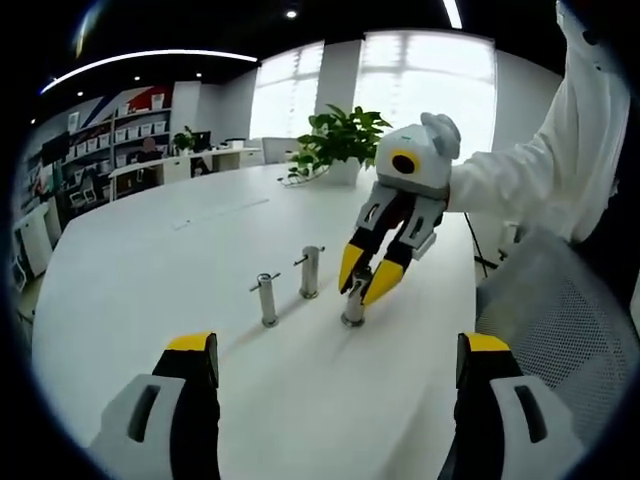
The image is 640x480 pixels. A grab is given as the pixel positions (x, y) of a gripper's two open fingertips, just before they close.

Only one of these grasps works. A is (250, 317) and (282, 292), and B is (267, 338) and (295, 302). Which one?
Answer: A

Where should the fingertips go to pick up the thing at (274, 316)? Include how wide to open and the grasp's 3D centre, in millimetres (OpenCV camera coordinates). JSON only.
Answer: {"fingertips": [[250, 320], [274, 285]], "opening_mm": 57, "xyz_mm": [-71, 58, 201]}

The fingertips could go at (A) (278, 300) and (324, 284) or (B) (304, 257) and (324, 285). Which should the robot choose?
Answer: B

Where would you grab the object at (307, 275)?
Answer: [[295, 269], [320, 277]]

